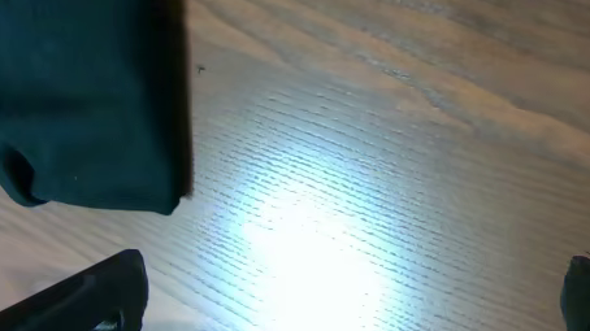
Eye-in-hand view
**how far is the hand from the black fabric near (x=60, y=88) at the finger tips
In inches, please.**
roughly 9.8 inches

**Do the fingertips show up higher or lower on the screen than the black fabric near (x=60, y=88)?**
lower

